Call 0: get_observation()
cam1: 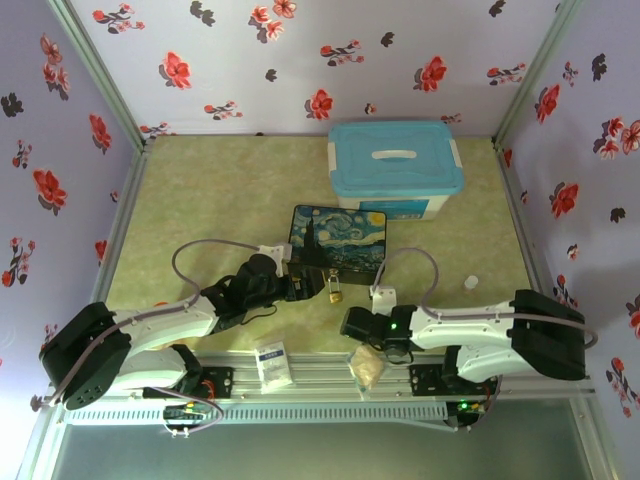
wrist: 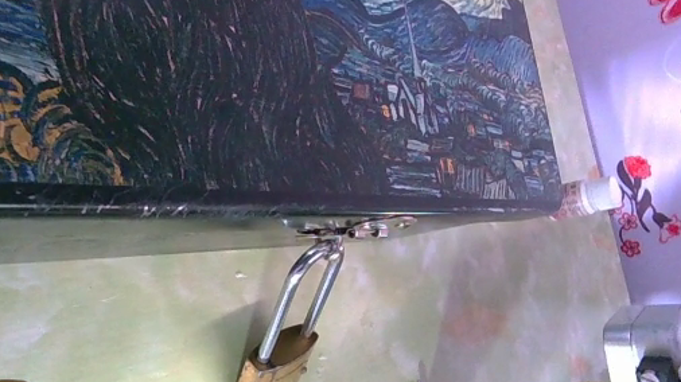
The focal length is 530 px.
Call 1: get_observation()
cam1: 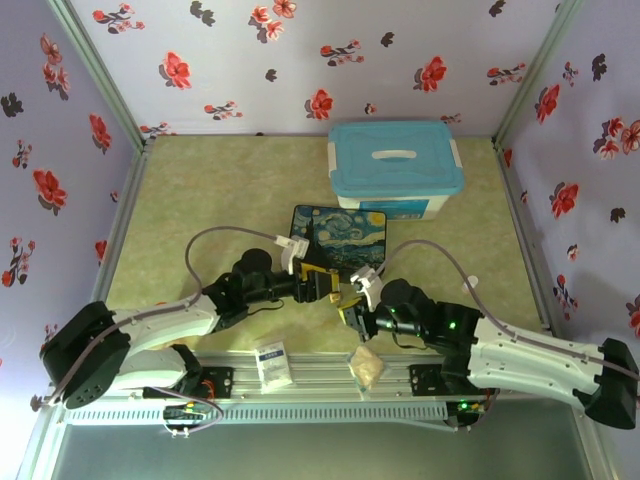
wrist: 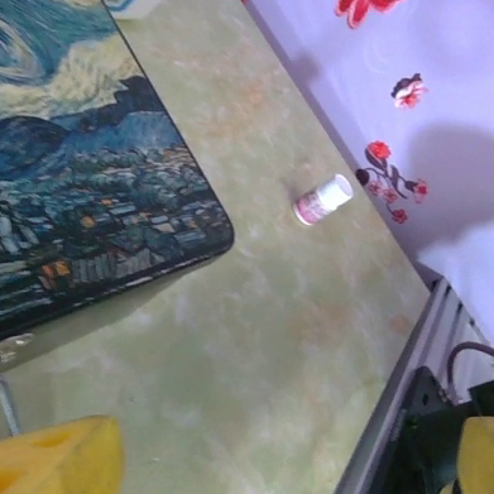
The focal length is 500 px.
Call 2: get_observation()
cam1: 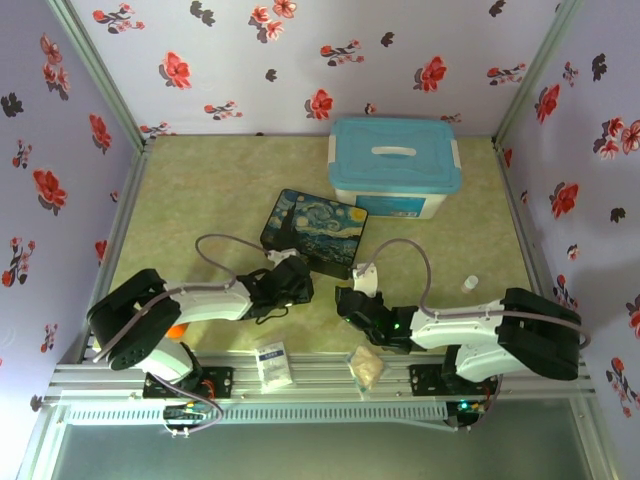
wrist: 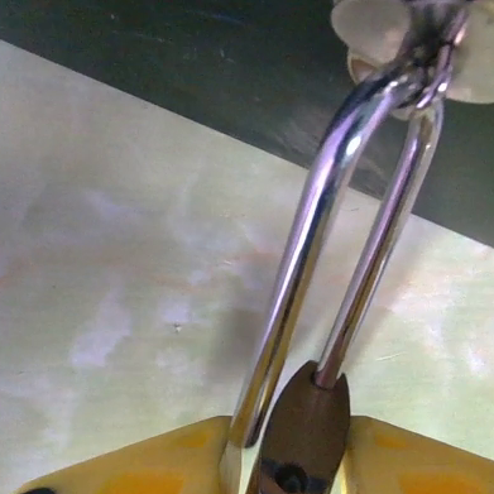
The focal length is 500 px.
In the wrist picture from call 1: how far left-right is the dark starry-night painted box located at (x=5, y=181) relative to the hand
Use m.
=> Left: 0.093 m
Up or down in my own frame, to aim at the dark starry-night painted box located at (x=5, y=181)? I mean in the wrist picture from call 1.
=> Up
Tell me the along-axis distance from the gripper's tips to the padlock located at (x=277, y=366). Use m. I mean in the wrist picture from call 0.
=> Approximately 0.060 m
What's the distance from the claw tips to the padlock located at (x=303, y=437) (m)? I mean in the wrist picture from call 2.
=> Approximately 0.015 m
